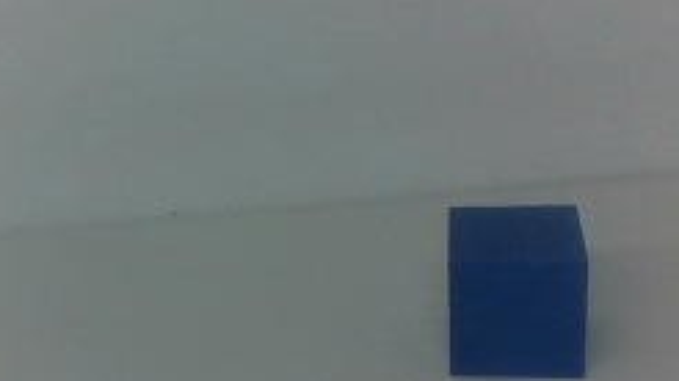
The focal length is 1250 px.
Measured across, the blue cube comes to 1.9 inches.
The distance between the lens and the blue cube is 18.3 inches.
